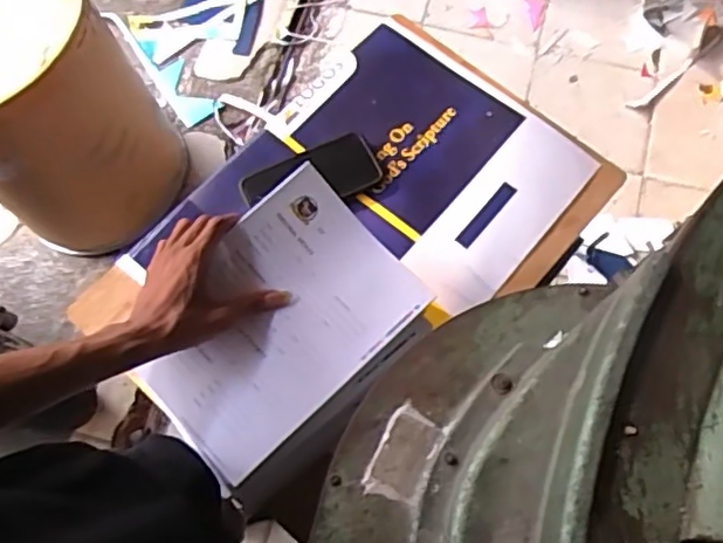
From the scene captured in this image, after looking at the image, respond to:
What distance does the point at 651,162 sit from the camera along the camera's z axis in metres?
1.71

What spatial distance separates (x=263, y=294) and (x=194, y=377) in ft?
0.32

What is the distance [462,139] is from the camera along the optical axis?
932 mm

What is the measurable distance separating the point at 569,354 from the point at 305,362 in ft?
0.76

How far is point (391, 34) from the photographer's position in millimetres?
995

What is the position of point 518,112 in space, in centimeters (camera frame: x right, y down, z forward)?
(21.3, -21.5, 93.7)

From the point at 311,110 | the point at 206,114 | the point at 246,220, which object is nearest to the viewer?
the point at 246,220

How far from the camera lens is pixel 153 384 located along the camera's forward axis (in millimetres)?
605

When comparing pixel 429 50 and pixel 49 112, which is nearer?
pixel 429 50

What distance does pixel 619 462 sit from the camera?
1.602ft

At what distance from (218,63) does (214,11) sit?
0.545ft

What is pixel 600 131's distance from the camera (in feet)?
5.79

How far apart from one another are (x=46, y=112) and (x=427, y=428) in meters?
0.99

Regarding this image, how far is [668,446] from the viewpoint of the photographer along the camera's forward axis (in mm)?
493

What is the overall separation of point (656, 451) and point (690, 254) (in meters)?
0.16

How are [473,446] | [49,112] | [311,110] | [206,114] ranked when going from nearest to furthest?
[473,446], [311,110], [49,112], [206,114]

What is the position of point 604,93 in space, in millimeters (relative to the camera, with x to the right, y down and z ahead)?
(625, -460, 1783)

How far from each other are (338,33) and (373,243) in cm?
132.4

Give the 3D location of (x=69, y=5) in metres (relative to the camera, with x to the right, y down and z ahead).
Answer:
(-0.550, -0.502, 1.305)

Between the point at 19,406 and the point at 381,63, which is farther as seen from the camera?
the point at 381,63

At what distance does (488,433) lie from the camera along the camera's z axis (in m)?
0.56

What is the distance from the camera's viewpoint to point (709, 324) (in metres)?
0.53

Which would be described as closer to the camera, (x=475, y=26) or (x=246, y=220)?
(x=246, y=220)
